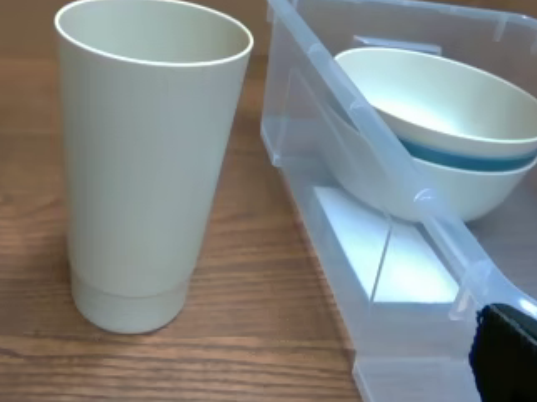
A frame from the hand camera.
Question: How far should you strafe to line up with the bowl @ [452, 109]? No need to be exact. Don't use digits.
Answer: Right: two hundred fifteen millimetres

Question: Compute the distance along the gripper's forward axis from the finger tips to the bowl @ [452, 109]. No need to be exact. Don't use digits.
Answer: Three hundred seventy-two millimetres

